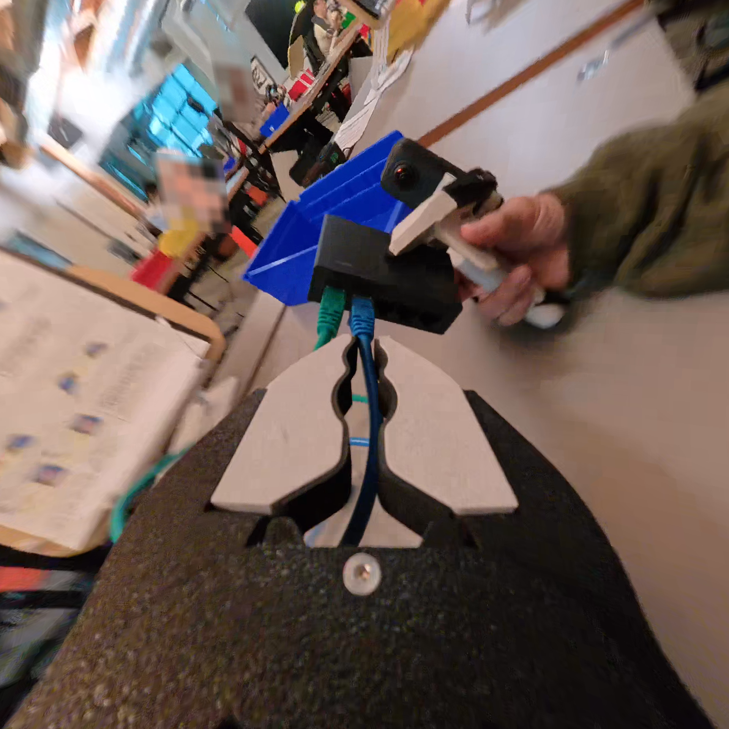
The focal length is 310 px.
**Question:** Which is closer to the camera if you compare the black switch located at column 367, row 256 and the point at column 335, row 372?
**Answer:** Closer: the point at column 335, row 372

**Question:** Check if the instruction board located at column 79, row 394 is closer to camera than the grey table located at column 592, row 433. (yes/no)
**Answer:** No

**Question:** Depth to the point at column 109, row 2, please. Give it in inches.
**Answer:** 179.2 in, roughly.

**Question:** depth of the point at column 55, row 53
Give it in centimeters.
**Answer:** 354.7 cm from the camera.

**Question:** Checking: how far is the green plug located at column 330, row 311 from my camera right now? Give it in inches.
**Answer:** Its depth is about 5.9 in.

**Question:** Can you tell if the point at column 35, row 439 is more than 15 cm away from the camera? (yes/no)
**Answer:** Yes

